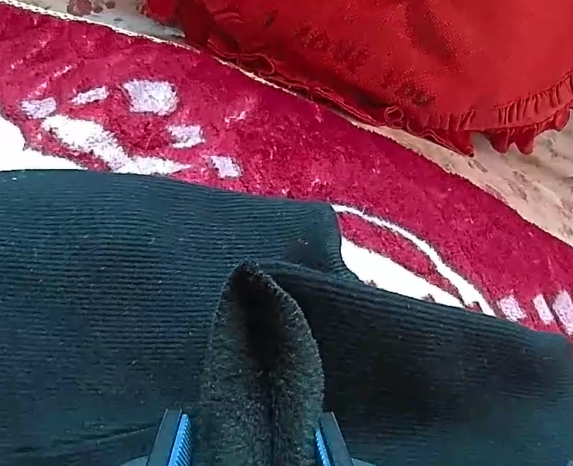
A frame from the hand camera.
- Which object lies further away from the lens, the spot at pixel (549, 245) or the spot at pixel (85, 149)?
- The spot at pixel (549, 245).
- Find which of the spot at pixel (465, 253) and the spot at pixel (560, 225) lies farther from the camera.
- The spot at pixel (560, 225).
- I'm checking: the spot at pixel (544, 92) further than 76 centimeters from the camera? Answer yes or no.
- No.
- Report the depth value at the spot at pixel (258, 120). [cm]
- 24.2 centimeters.
- How far is the spot at pixel (544, 92) to the spot at pixel (549, 245) in cm?
- 14.0 centimeters.
- Does the spot at pixel (11, 381) sit beyond the 20 centimeters mark from the camera? Answer yes or no.
- No.
